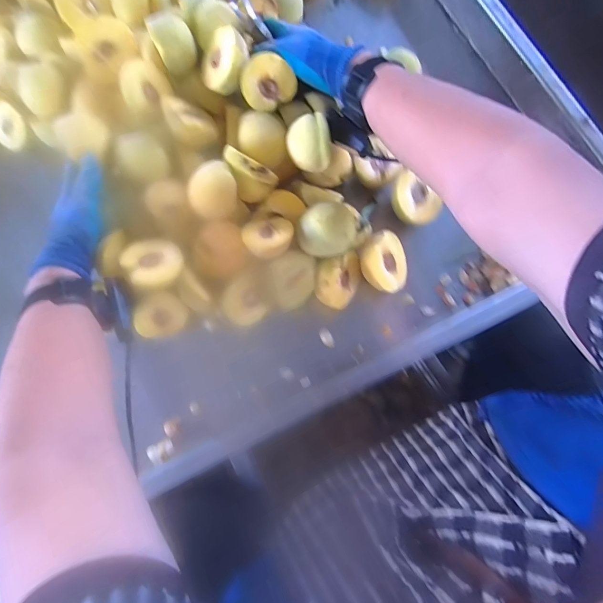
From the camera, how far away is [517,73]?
51.3 cm

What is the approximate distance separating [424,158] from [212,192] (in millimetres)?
229

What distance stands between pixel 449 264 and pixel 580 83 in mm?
1176

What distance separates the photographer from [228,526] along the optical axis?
38.9 centimetres

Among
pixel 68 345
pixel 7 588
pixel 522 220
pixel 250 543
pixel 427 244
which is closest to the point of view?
pixel 7 588

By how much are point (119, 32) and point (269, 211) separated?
28.9cm

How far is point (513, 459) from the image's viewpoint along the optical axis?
9.59 inches

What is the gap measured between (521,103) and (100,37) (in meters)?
0.582

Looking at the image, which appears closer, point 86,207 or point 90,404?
point 90,404

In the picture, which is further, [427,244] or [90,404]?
[427,244]

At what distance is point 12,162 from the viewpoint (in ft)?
1.613

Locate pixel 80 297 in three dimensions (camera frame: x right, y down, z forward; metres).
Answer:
(-0.230, -0.006, 0.363)

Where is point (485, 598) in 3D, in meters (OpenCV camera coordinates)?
(0.088, 0.142, 0.190)

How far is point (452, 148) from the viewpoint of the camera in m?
0.307

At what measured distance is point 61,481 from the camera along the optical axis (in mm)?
236

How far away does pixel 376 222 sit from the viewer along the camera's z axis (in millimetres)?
487

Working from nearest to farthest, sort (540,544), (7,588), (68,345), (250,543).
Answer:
(540,544), (7,588), (68,345), (250,543)

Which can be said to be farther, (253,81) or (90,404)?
(253,81)

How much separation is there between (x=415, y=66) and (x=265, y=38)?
213 millimetres

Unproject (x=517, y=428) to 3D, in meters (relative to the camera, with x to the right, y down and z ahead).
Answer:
(0.152, 0.088, 0.271)

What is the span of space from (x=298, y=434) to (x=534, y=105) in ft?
1.985

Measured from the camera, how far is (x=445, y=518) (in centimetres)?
22.7

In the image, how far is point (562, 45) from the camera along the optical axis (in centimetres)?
119.4
